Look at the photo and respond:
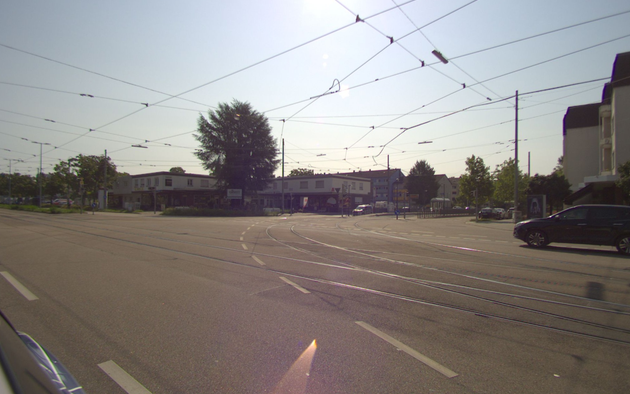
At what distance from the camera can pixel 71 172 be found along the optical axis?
63.9m

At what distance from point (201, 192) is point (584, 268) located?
5885 cm

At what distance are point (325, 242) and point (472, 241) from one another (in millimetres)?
6879

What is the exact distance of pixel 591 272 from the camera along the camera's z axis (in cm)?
783

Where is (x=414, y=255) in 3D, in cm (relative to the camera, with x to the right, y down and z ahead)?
(310, 177, 1039)

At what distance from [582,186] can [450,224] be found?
487 inches

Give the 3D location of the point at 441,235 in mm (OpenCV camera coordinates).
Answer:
(7086, 2095, 18582)

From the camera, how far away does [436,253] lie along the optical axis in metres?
11.0

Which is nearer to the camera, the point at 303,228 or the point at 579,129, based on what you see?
the point at 303,228

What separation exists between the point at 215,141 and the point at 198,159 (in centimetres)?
521

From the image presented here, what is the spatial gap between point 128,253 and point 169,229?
32.5ft

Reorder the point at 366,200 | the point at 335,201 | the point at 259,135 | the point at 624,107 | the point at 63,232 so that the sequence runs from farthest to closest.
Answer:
the point at 366,200
the point at 335,201
the point at 259,135
the point at 624,107
the point at 63,232

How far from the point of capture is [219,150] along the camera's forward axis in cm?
5147

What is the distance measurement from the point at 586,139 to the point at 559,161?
934 cm

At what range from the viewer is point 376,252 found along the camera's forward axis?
10.8 metres

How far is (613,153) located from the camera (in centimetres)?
2723

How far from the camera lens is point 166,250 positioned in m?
10.7

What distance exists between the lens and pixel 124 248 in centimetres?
1105

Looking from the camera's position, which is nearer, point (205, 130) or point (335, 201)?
point (205, 130)

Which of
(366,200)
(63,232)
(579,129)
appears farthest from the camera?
(366,200)

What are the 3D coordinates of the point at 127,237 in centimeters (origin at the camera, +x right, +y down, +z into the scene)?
(-852, 177, 1487)

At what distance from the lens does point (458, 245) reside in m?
13.3

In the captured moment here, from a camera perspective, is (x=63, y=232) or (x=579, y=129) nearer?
(x=63, y=232)
